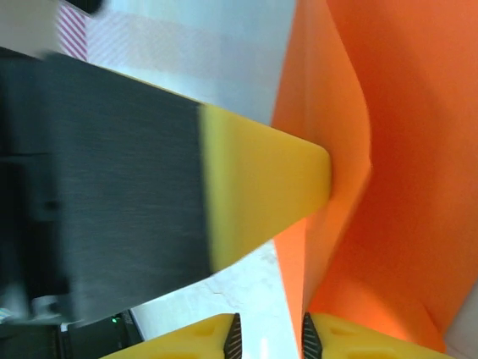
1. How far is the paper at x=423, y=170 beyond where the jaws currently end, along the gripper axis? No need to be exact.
~15 mm
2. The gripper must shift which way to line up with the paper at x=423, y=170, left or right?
right
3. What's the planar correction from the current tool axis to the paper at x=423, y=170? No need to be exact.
40 mm right, 42 mm up
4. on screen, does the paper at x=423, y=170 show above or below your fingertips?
above
